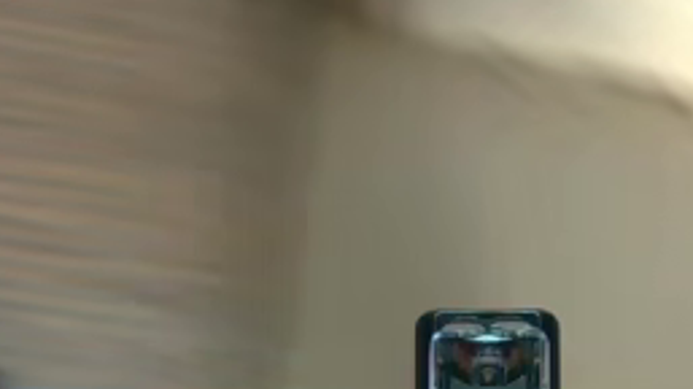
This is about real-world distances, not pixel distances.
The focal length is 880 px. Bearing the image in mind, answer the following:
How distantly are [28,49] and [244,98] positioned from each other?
0.184 feet

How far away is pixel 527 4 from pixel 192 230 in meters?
0.119

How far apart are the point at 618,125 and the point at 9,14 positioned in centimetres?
16.8

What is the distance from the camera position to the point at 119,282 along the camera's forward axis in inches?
9.87

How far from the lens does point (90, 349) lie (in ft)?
0.813

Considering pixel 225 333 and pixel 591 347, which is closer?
pixel 591 347

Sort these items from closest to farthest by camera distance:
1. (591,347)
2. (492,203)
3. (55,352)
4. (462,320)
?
(462,320) < (591,347) < (492,203) < (55,352)

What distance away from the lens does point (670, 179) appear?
23.5cm

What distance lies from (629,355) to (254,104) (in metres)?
0.130

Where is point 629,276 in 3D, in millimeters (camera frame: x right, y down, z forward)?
(67, 19, 201)

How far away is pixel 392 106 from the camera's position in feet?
0.784

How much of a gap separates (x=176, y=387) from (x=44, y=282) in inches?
1.75

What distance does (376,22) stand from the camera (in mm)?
266

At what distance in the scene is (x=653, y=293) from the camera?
0.199 metres

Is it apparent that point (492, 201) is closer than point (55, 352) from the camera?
Yes

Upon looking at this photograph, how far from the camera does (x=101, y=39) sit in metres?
0.256

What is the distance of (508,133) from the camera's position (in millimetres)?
239

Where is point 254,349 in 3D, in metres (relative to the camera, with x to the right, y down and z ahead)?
(-0.025, 0.044, 0.253)

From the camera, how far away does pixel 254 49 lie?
261 millimetres

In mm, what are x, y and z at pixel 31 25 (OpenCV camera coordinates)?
(-81, -43, 254)

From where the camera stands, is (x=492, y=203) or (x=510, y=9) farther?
(x=510, y=9)

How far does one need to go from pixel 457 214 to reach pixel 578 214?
3.2 centimetres

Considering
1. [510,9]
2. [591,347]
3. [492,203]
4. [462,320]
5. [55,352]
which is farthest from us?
[510,9]
